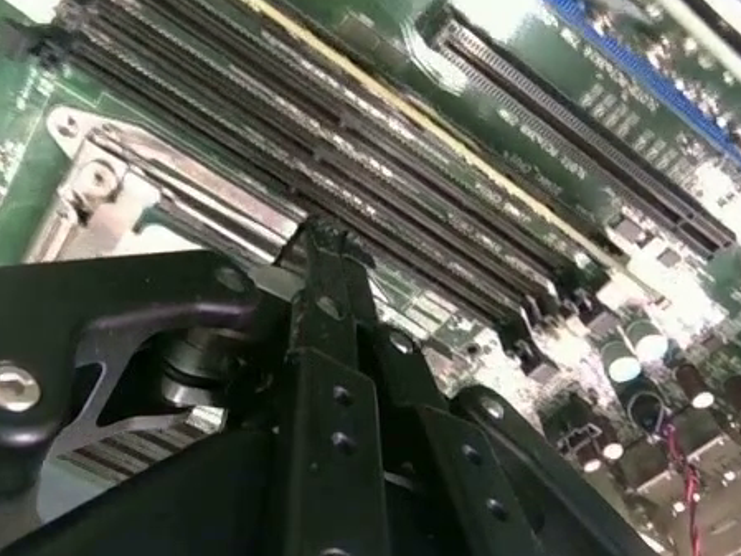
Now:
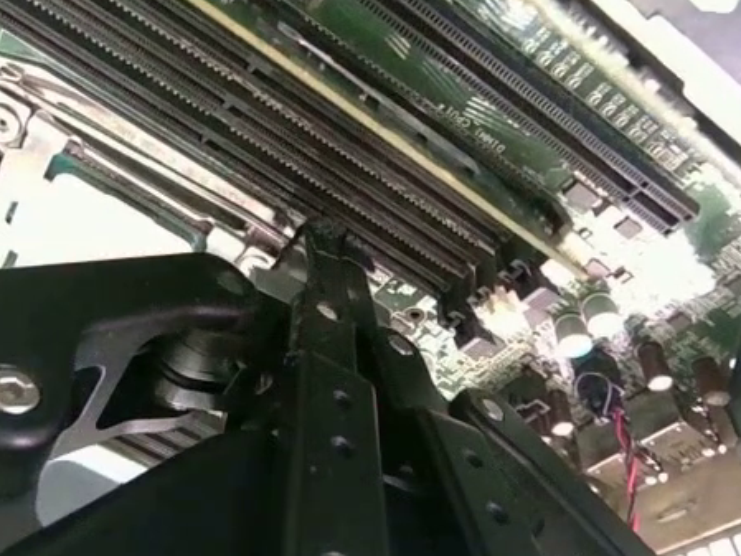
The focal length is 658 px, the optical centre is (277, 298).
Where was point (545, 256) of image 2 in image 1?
[599, 286]
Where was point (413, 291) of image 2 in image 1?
[472, 326]
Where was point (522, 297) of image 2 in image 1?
[586, 323]
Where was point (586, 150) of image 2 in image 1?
[639, 186]
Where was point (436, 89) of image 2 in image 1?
[504, 138]
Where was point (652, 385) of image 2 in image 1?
[696, 402]
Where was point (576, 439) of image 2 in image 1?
[620, 462]
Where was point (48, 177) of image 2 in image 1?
[135, 229]
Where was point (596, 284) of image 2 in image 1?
[638, 312]
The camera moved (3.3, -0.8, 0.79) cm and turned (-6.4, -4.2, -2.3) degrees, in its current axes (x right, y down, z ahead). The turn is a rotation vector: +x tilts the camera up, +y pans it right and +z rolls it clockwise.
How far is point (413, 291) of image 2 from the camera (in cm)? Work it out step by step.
In image 1: (472, 326)
Lens distortion: small
With the camera's turn undone = (472, 326) rotated by (6.4, 4.2, 2.3) degrees = (526, 261)
Disparity in x = 526 - 413 = 113 px
Pixels from centre = 526 - 277 = 249 px
Depth = (focal length * move right - pixels from centre * move ahead) / disparity = (658 * 3.3 - 249 * 0.79) / 113 = (2171.4 - 196.71) / 113 = 1974.69 / 113 = 17.5 cm
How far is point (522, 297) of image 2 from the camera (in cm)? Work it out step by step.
In image 1: (586, 323)
Lens distortion: small
With the camera's turn undone = (586, 323) rotated by (6.4, 4.2, 2.3) degrees = (648, 263)
Disparity in x = 648 - 522 = 126 px
Pixels from centre = 648 - 277 = 371 px
Depth = (focal length * move right - pixels from centre * move ahead) / disparity = (658 * 3.3 - 371 * 0.79) / 126 = (2171.4 - 293.09) / 126 = 1878.31 / 126 = 14.9 cm
